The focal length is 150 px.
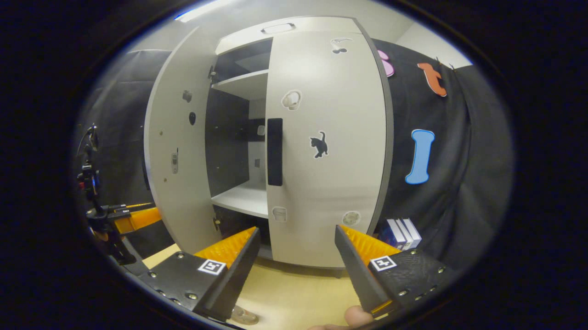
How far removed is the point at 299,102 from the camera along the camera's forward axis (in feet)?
0.980

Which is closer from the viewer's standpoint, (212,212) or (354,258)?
(354,258)

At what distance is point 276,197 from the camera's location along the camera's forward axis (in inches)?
14.40

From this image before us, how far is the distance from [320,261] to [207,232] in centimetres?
44.5

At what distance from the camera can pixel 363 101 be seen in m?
0.258

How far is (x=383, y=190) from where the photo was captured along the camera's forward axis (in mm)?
286

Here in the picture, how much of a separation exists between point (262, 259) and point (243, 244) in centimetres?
60.0

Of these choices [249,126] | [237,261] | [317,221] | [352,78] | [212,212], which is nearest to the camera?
[237,261]

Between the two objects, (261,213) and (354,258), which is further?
(261,213)

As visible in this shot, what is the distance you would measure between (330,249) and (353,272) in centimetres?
34.7

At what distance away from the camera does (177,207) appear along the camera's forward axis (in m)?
0.332

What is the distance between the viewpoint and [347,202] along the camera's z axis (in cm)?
31.5

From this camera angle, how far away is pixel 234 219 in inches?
25.11

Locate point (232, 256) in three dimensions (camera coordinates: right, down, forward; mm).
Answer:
(-46, 75, 83)

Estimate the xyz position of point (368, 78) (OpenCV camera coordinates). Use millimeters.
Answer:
(166, -229, 238)

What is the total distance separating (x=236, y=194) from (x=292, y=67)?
0.584 m

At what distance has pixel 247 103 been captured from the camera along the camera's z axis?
632 mm

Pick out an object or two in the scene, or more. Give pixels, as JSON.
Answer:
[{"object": "bottle", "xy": [244, 315]}, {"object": "table", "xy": [294, 293]}]
